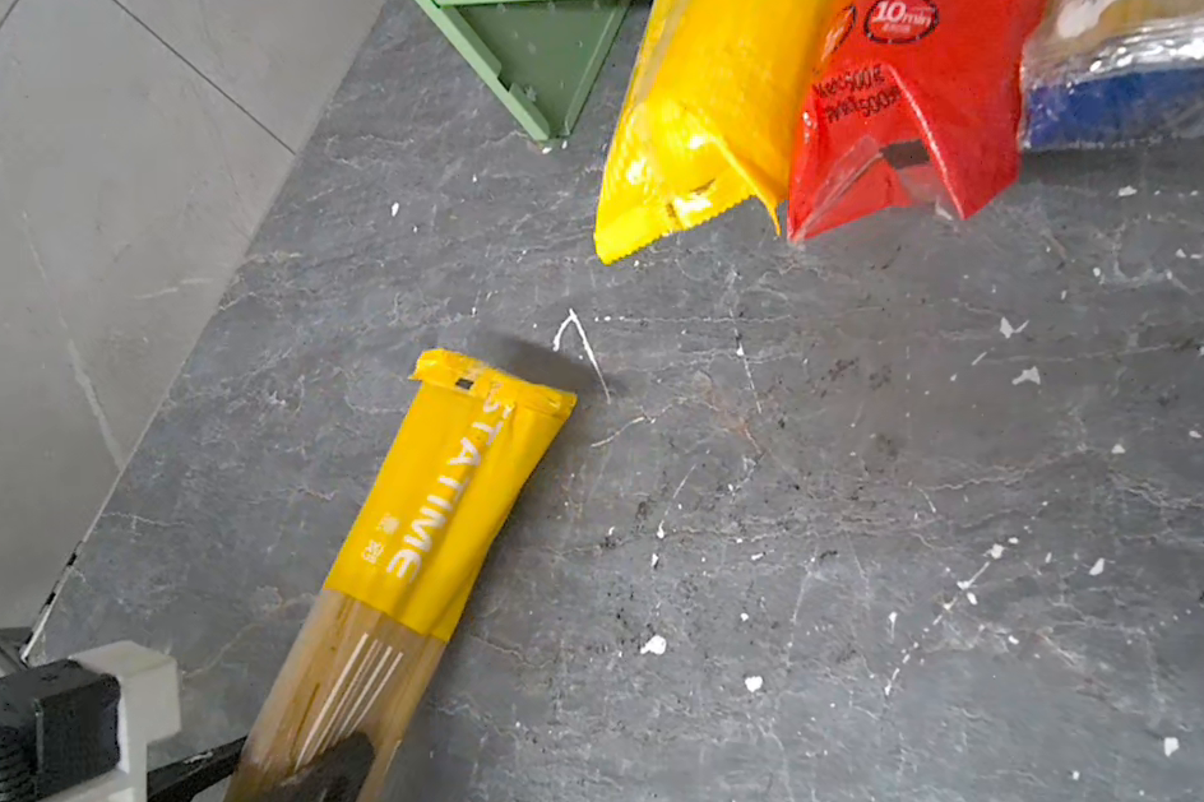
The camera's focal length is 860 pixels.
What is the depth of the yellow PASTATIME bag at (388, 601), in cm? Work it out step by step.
True size ≈ 6.0 cm
Edge pixels: (330, 575), (451, 631)
Size in pixels = √((451 − 330)² + (631 − 575)²) = 133 px
Distance = focal length × true size ÷ size in pixels = 860 × 6.0 ÷ 133 = 38.8 cm
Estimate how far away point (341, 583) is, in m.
0.392
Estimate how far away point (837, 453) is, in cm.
38.9
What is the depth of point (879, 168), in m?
0.270
